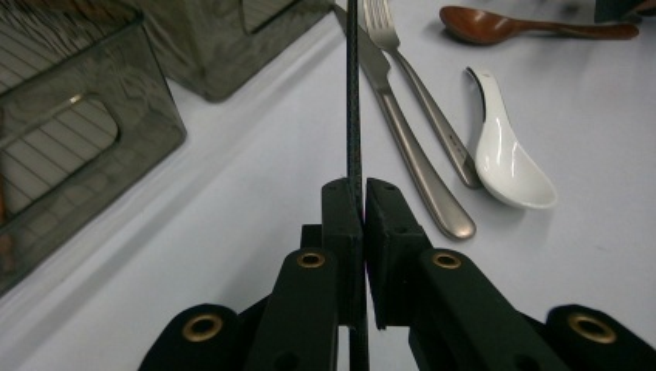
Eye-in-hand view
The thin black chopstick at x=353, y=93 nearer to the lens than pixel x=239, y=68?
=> Yes.
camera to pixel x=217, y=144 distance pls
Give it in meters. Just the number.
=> 0.204
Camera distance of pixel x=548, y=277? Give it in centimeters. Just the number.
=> 17.3
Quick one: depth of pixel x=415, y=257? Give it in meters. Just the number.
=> 0.070
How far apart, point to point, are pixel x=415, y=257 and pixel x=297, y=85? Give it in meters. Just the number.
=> 0.190
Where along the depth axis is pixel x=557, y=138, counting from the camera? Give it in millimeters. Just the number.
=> 226
